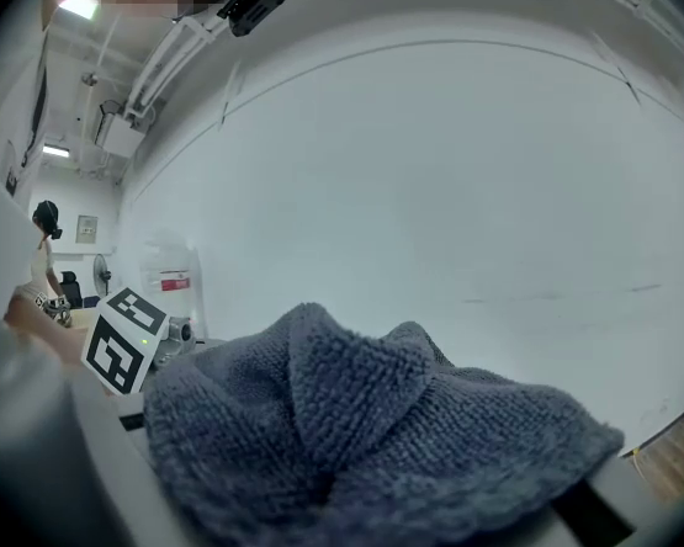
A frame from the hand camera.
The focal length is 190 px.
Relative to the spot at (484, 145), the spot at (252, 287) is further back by 14.6 in.
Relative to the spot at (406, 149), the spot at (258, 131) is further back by 9.6 in.
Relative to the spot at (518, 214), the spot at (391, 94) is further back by 4.4 in.
